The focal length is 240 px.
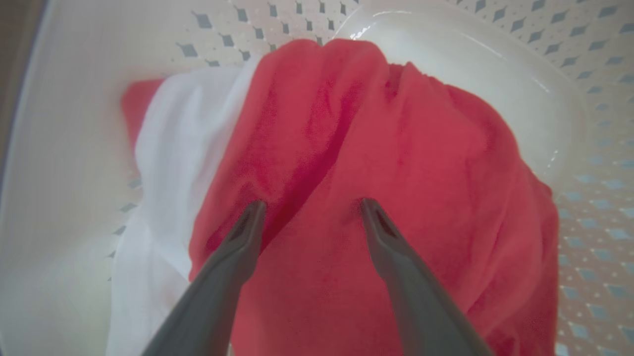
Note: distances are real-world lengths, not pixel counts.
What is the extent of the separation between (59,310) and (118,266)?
3.1cm

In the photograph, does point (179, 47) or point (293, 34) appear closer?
point (179, 47)

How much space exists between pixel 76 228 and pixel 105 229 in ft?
0.048

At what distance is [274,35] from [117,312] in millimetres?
186

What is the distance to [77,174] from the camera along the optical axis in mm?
96

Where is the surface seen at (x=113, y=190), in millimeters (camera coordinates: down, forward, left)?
(1, 114, 100)

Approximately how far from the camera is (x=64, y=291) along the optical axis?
10.8 centimetres

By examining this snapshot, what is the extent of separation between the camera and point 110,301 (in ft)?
0.428

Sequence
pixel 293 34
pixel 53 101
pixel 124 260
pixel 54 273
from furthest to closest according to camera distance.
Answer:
pixel 293 34, pixel 124 260, pixel 54 273, pixel 53 101

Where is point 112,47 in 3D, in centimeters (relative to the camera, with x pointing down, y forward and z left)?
(-5.2, 8.4, 7.5)

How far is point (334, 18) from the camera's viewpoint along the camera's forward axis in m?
0.159

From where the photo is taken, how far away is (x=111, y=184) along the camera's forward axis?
11.2 cm

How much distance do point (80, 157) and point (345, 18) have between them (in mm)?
166

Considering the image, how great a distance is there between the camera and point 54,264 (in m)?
0.101

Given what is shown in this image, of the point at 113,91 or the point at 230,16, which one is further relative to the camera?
the point at 230,16

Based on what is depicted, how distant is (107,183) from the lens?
4.32 inches

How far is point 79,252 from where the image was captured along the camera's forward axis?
0.110 metres
